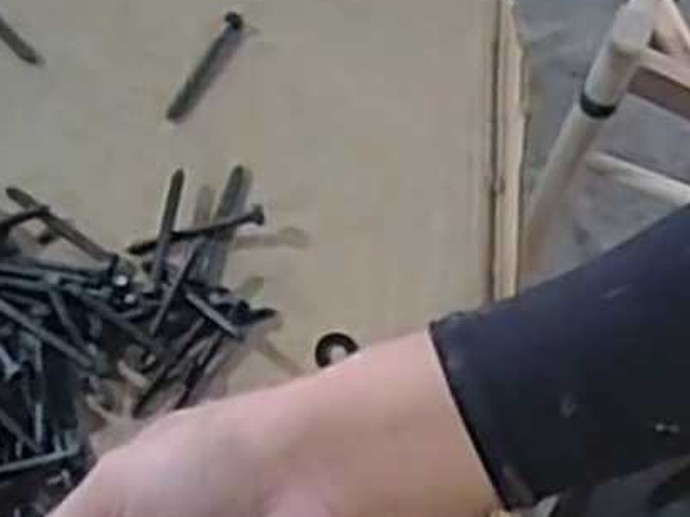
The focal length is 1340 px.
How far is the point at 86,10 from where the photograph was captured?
0.647 m

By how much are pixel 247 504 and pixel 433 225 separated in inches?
8.90

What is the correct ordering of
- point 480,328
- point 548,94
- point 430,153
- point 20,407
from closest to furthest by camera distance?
point 480,328, point 20,407, point 430,153, point 548,94

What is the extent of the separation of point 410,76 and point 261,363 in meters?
0.157

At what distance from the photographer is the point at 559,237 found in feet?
4.948

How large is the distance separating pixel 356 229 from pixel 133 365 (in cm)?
11.8

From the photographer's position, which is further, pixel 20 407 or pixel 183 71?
pixel 183 71

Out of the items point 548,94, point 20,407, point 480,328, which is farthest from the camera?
point 548,94

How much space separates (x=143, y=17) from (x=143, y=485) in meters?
0.301

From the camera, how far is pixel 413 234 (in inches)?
23.83

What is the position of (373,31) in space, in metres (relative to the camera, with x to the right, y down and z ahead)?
(0.014, -0.110, 0.646)

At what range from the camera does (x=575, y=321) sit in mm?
396

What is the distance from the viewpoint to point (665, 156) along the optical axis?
4.975 ft

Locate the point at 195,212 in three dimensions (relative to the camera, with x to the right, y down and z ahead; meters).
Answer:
(-0.068, -0.021, 0.603)

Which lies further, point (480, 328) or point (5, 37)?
point (5, 37)

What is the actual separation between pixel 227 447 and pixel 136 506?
0.036 meters

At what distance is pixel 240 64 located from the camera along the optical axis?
2.079 ft

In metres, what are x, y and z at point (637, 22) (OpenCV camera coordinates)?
(0.236, -0.191, 1.093)

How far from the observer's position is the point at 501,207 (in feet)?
2.008

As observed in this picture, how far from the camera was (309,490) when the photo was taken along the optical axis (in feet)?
1.325

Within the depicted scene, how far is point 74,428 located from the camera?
1.853 feet

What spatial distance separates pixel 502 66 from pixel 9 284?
25.0 centimetres
